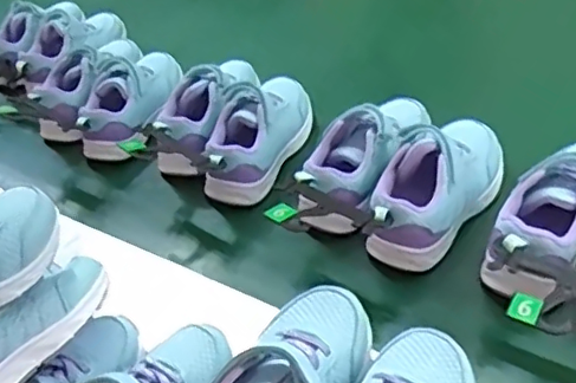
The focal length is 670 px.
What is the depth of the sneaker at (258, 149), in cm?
68.7
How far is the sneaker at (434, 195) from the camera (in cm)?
58.3
